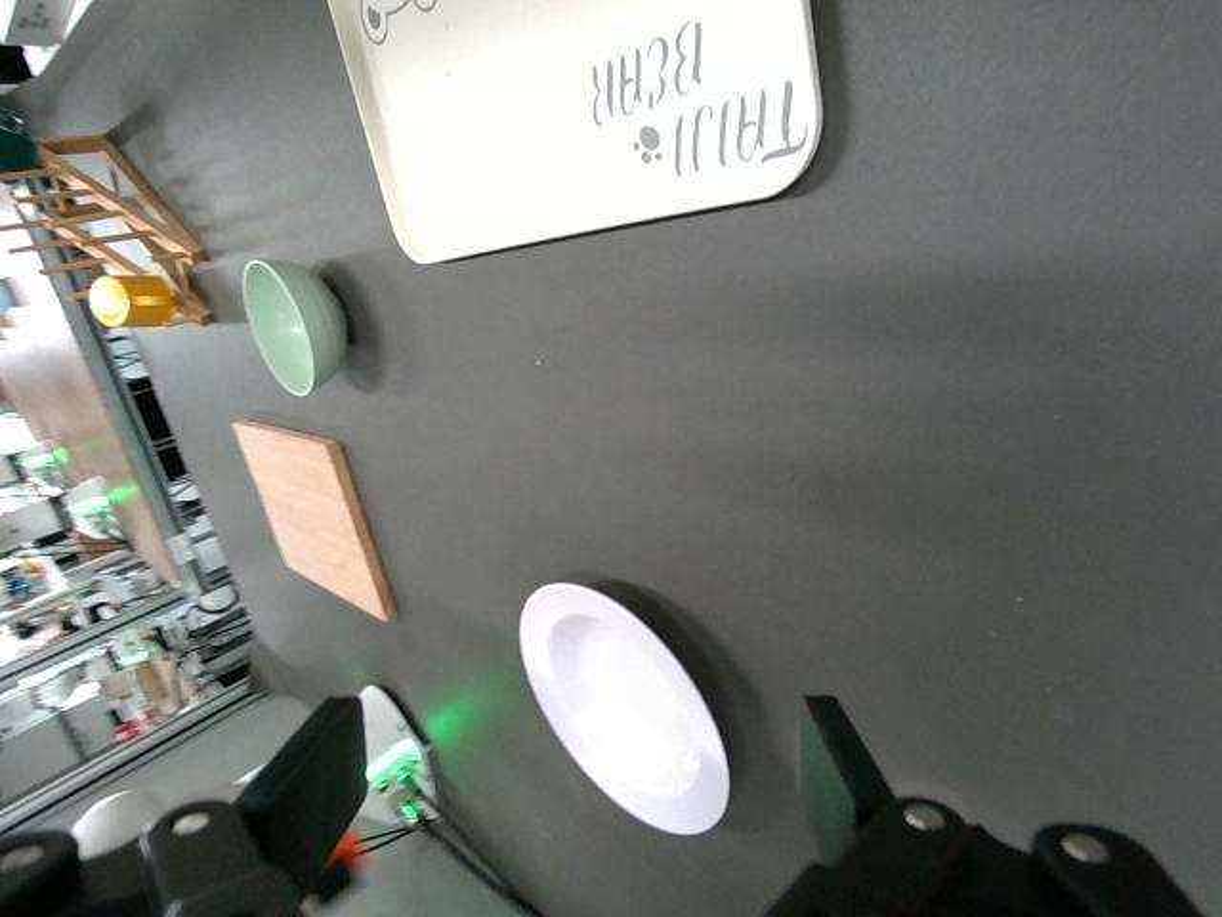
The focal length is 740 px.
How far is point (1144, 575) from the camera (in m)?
0.300
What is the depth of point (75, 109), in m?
1.085
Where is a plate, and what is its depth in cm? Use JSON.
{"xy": [621, 705], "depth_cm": 61.0}
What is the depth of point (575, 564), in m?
0.597
